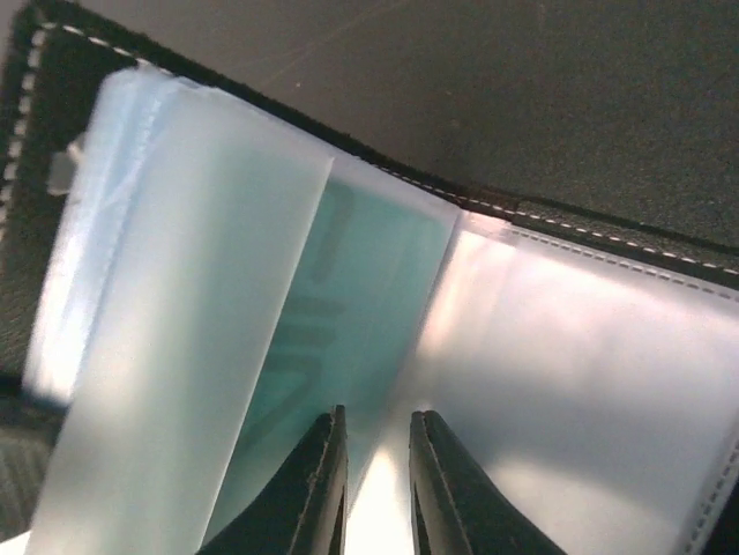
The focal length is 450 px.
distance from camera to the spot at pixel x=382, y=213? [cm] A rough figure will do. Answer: 9 cm.
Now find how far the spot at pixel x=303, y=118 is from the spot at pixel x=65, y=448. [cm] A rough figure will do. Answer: 10 cm.
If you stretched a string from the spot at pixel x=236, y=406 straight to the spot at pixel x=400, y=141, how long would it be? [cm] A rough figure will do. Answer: 7 cm.
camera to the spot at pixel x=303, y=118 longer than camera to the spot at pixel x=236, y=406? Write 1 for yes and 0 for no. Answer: 1
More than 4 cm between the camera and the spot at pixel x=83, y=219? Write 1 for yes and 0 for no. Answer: 1
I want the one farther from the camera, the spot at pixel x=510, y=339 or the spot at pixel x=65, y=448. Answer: The spot at pixel x=510, y=339.
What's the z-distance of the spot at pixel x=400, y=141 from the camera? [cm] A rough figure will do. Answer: 11 cm.
